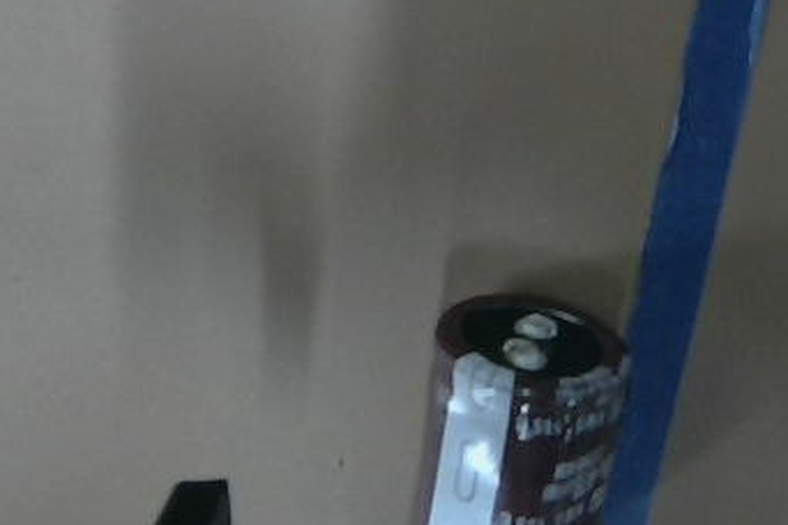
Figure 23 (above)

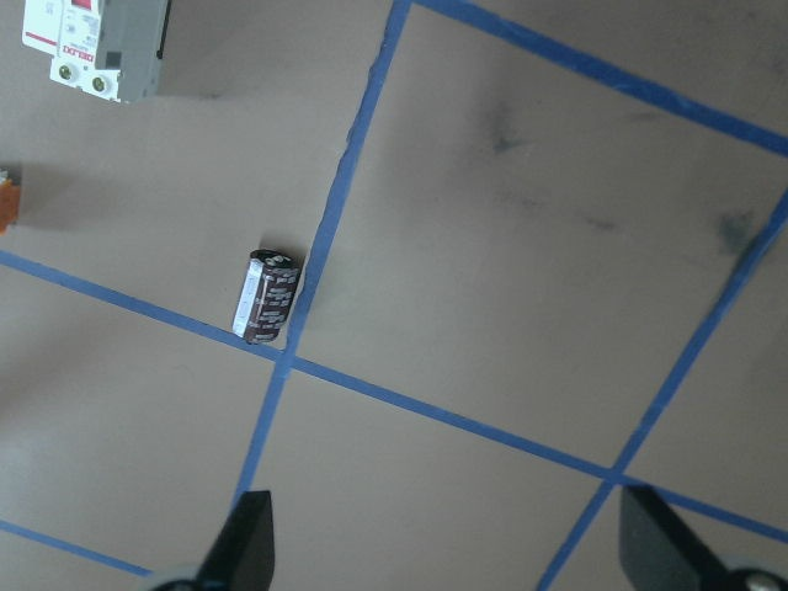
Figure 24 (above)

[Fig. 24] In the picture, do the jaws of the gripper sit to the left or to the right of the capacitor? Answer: Right
